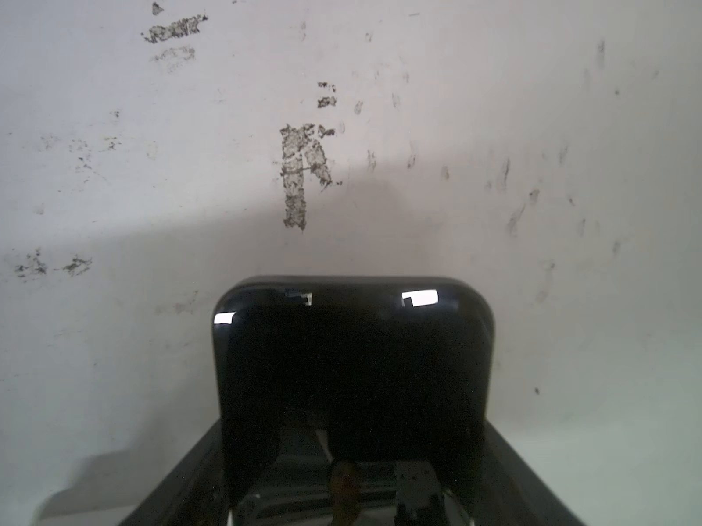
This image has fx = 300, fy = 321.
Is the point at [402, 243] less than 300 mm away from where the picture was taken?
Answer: yes
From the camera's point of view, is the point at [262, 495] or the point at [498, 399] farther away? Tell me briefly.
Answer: The point at [498, 399] is the farther one.
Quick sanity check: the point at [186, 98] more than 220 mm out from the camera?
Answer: no
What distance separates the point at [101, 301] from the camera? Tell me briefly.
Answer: It's roughly 126 mm from the lens.
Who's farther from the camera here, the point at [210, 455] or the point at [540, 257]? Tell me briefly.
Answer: The point at [540, 257] is farther.
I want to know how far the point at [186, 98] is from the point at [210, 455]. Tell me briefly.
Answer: approx 138 mm
